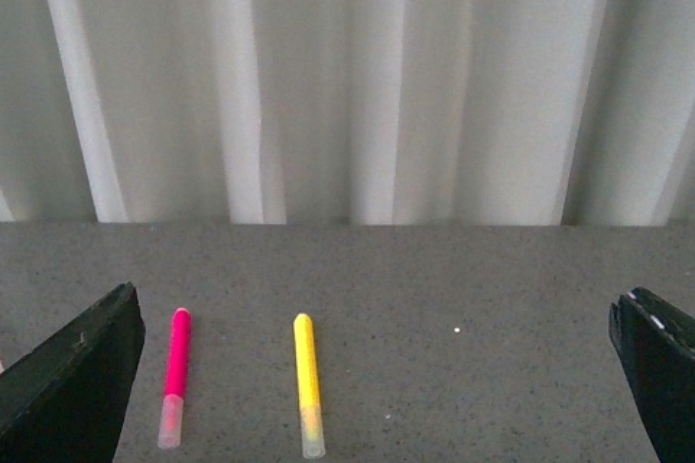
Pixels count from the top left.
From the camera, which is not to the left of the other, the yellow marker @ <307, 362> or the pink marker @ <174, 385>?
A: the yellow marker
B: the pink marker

A

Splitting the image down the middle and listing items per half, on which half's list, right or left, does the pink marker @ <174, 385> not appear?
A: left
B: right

B

